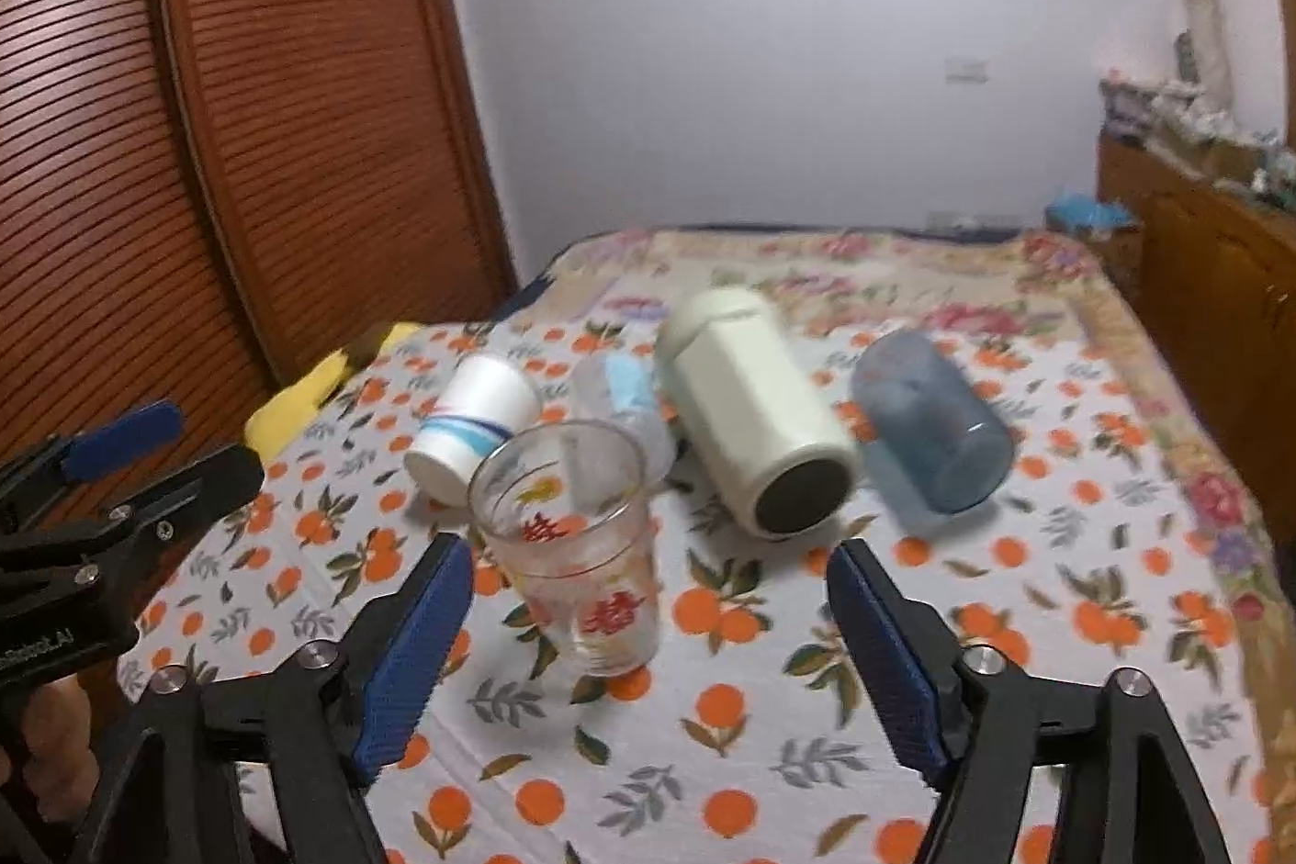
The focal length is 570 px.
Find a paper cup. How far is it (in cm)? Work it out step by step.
Location: (489, 398)
Opposite edges: (428, 496), (515, 366)
Span in pixels = √((515 − 428)² + (496 − 366)²) = 156 px
True span ≈ 10.1 cm
Distance from the camera = focal length × true span / span in pixels = 570 × 10.1 / 156 = 36.9 cm
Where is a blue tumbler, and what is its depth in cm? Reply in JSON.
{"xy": [942, 435], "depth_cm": 26.0}
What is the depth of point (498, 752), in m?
0.204
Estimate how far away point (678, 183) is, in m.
2.169
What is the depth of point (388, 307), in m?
1.049
